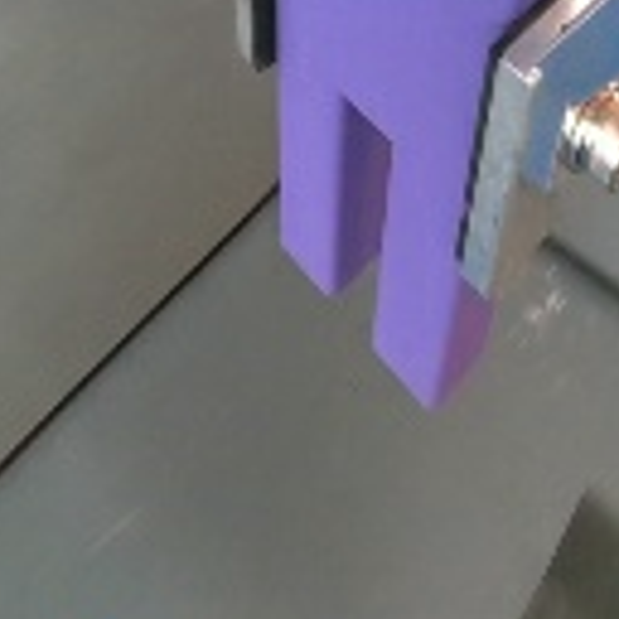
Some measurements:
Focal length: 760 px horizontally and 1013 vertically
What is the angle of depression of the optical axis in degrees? 53
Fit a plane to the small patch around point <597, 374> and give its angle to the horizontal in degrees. 0
